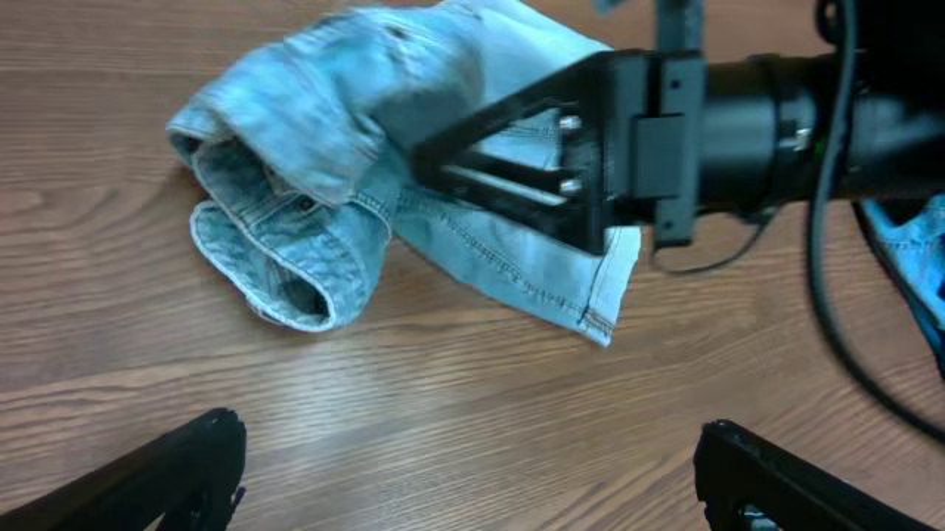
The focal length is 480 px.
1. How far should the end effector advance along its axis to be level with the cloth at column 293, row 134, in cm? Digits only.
18.4
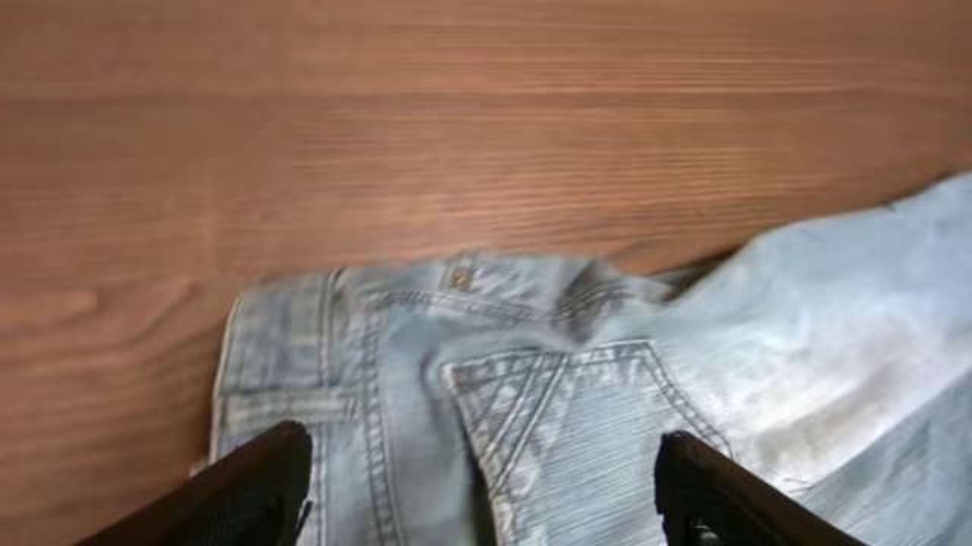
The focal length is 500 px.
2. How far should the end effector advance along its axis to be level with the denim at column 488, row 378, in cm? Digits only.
11.3
